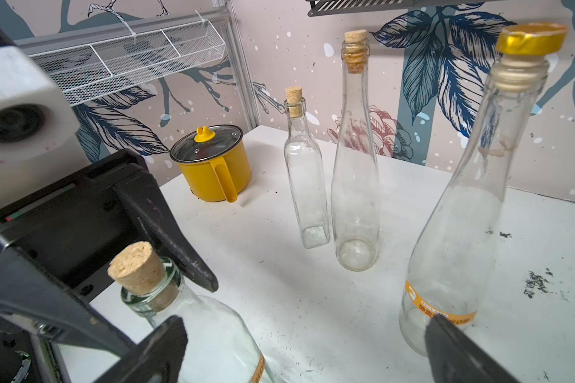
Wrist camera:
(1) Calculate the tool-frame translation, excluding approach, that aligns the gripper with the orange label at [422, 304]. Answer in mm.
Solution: Move the gripper 122 mm to the right and 130 mm down.
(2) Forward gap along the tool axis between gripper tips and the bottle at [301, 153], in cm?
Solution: Roughly 28.3 cm.
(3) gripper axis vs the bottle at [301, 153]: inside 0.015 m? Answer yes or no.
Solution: No
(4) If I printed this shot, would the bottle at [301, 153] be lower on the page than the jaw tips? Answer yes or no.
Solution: No.
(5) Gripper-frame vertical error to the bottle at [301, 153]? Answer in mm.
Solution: The up/down move of the end effector in its own frame that lines it up with the bottle at [301, 153] is 31 mm down.
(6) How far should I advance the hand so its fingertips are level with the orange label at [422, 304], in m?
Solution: 0.118 m ahead.
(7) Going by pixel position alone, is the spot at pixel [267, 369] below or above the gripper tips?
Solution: The spot at pixel [267, 369] appears below the gripper tips in the shot.
